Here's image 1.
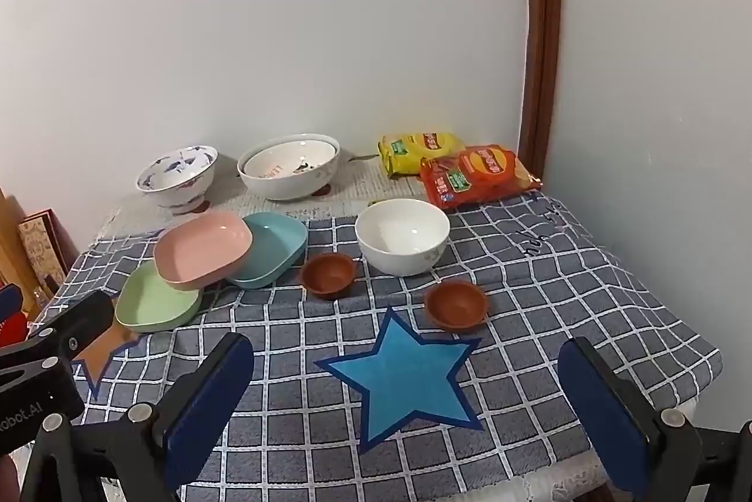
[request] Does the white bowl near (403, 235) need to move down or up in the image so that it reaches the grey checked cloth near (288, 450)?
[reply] Down
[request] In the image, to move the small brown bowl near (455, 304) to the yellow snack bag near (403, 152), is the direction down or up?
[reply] Up
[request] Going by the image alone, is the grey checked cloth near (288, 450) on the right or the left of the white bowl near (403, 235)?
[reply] Left
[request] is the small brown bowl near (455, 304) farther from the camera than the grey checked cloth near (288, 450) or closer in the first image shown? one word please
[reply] Farther
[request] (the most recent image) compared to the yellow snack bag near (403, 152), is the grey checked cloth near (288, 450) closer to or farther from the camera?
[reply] Closer
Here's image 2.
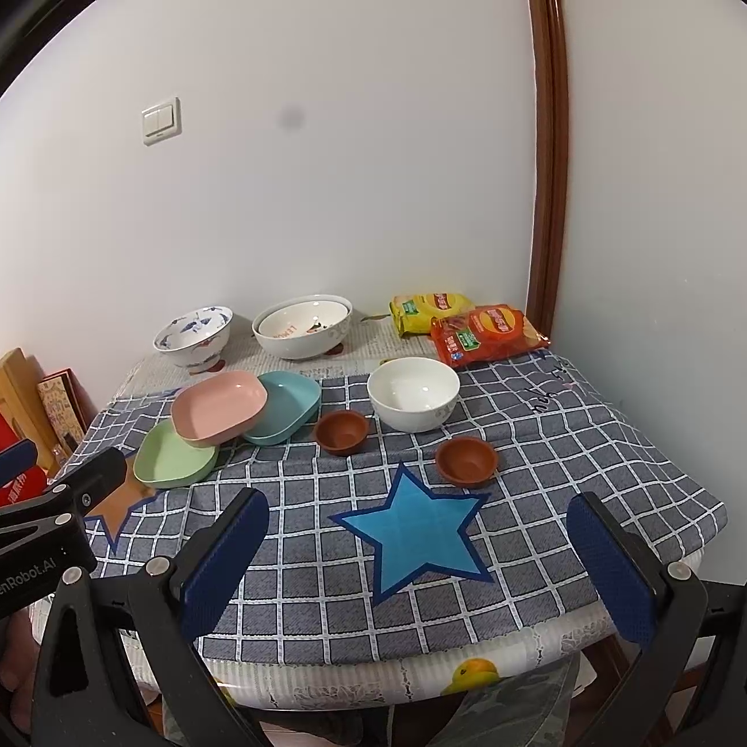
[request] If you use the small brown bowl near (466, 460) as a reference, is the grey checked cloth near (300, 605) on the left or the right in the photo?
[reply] Left
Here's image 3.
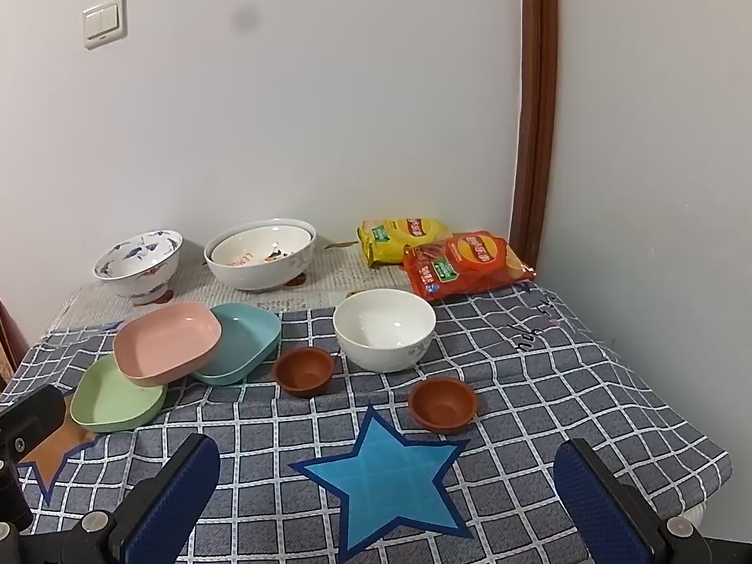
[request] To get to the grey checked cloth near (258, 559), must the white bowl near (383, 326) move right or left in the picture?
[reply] Left
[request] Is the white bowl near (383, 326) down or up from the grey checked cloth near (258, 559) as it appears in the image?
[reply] Up
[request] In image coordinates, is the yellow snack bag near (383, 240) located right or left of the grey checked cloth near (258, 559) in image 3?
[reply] Right
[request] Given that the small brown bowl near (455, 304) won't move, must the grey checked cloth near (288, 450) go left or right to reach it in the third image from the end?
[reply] Right
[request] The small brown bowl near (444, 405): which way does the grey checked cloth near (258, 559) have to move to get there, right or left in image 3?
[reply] Right
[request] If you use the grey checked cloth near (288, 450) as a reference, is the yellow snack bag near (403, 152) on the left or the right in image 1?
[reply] Right
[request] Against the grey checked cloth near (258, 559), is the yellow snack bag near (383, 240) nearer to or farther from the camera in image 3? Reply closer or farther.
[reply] Farther
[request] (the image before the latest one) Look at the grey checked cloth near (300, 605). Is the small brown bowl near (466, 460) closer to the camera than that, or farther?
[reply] Farther
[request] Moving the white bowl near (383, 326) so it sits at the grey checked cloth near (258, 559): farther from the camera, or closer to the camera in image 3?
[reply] Closer
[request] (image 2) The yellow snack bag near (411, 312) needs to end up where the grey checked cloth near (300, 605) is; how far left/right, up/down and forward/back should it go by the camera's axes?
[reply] Left: 10.0 cm; down: 35.4 cm; back: 38.8 cm
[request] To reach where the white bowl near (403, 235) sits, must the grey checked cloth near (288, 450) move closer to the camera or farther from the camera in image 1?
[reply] Farther
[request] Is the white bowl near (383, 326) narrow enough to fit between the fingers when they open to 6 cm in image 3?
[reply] No
